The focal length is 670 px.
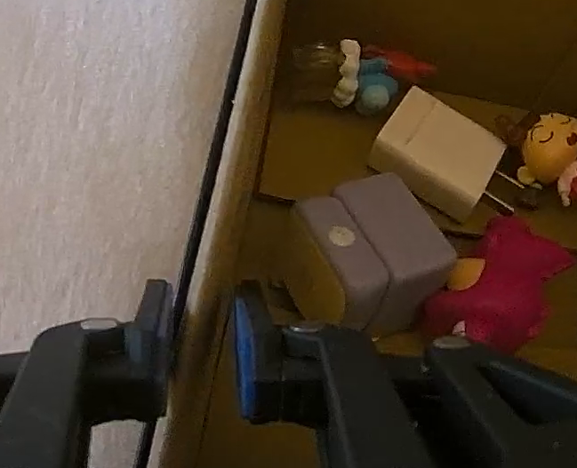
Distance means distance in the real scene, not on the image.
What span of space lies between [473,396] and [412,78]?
7.41 inches

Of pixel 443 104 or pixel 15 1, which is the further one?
pixel 15 1

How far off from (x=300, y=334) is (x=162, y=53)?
20.8cm

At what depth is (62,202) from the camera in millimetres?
248

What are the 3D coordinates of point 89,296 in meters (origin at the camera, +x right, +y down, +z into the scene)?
(-0.073, 0.024, 0.235)

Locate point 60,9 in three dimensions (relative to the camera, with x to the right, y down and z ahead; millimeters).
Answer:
(-108, -106, 289)

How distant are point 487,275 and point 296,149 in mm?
92

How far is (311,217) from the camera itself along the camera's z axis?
0.678ft

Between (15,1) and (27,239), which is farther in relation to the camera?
(15,1)

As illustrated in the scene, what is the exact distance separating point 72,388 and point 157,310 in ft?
0.131

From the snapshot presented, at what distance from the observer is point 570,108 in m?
0.272

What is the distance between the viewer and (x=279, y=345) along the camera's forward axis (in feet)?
0.358

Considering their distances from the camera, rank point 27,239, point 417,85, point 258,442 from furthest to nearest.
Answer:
point 417,85 → point 27,239 → point 258,442

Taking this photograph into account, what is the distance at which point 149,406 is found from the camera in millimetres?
103

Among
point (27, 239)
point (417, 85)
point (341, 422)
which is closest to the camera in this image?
point (341, 422)

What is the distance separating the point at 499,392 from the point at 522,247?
0.142 meters

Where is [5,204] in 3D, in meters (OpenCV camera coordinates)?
(-0.112, -0.010, 0.245)

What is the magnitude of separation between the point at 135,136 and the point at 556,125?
0.170m

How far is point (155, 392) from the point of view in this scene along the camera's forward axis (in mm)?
102

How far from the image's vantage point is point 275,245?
241 mm

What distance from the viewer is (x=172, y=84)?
27.6 cm

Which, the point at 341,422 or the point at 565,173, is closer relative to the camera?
the point at 341,422

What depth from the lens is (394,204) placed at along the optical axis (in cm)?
21.6
